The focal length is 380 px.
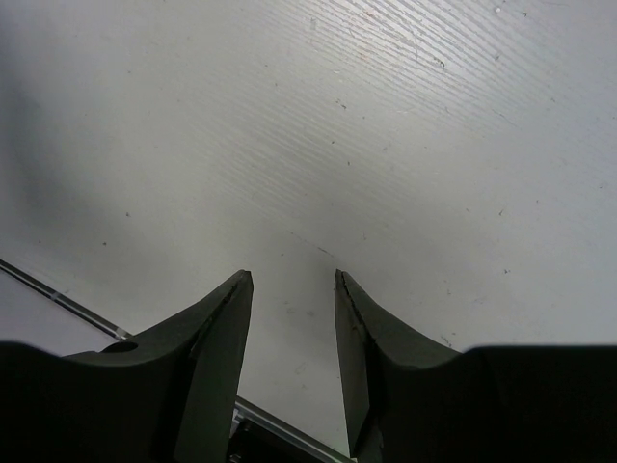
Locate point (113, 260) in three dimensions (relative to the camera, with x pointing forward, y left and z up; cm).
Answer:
(30.1, 15.7, -1.9)

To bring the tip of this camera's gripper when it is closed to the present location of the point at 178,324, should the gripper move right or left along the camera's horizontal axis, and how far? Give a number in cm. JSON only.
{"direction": "left", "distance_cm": 2.5}

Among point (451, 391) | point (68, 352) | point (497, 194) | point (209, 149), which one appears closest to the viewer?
point (451, 391)

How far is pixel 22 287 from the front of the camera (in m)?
0.323

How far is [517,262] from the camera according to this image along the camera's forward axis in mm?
249

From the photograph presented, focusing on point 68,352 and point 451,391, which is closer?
point 451,391

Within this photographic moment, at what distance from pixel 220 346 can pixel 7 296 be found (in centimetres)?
33.6

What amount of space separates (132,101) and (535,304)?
0.309m

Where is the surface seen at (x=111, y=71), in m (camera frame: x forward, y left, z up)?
(0.252, 0.133, 0.112)

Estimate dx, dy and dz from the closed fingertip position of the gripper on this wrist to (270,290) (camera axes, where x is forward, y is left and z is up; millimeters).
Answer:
(137, 23, -24)

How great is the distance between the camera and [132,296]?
1.016 ft

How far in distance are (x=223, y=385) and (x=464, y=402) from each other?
7.7 cm

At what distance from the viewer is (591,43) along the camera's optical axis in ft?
0.670

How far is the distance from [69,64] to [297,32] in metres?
0.159

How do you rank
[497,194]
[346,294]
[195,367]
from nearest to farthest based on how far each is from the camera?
[195,367], [346,294], [497,194]

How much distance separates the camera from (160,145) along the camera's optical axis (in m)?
0.263

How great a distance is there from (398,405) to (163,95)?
0.842ft

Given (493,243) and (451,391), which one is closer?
(451,391)

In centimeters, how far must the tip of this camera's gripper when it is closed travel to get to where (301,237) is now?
12.0

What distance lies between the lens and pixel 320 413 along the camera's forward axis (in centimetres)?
31.7

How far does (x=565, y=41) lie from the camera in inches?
8.11

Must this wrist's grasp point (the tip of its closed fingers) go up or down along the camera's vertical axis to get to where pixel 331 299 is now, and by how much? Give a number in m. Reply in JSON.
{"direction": "down", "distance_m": 0.029}

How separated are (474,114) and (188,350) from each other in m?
0.216

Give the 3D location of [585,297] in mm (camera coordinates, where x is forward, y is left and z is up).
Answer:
(249, -185, -40)

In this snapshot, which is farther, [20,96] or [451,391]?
[20,96]

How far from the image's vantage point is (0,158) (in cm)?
28.8

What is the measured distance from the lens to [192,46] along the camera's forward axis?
0.238 metres
